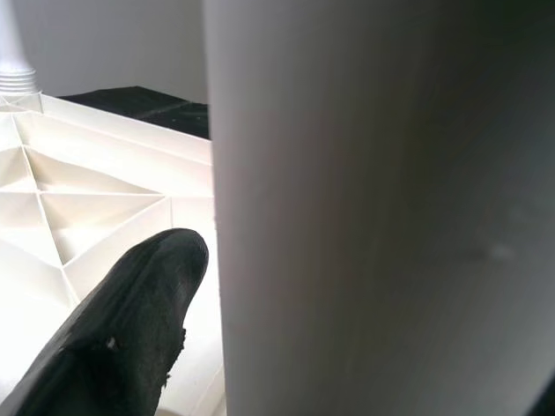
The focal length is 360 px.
Seen from the camera, the point at column 548, row 253 lies at a depth of 0.051 m.
In camera coordinates, the point at column 143, row 248 has a depth of 0.081 m.
The point at column 160, row 315 sits deeper in the scene than the point at column 380, row 196, by 0.021 m.
The range from the camera to the point at column 114, row 316 is 0.062 m.
Straight-line distance, the point at column 380, row 196 to the point at column 160, row 315: 0.048 m.
The point at column 303, row 100 is at a depth of 0.061 m.
Along the camera's viewing axis, the point at column 277, row 200 is 0.061 m out.
The direct distance between the point at column 303, row 100 and the point at column 114, row 316 works out to 0.050 m.
